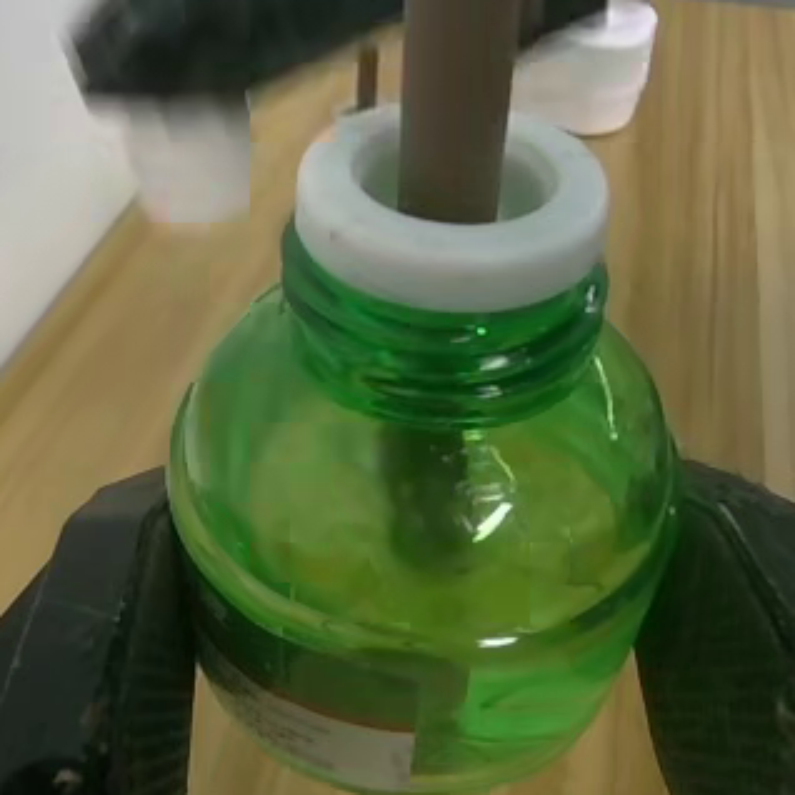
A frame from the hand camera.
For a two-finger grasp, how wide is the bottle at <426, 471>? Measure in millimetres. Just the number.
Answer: 40
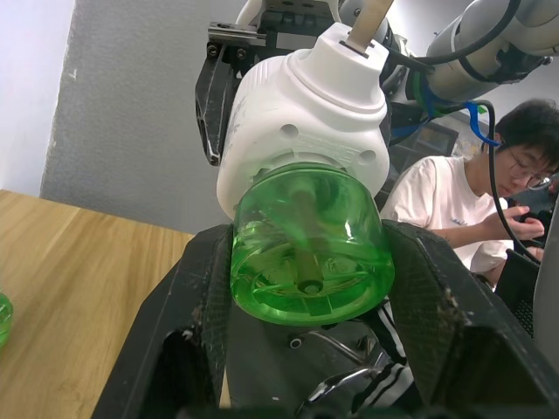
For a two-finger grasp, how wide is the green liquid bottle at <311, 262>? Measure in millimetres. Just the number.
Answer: 38
